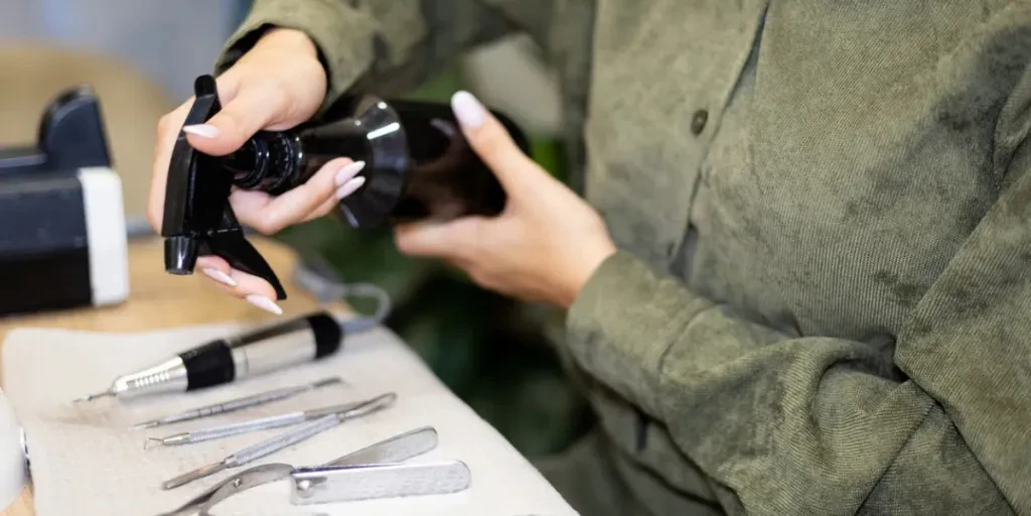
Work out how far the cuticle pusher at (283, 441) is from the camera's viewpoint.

Approx. 68.3 cm

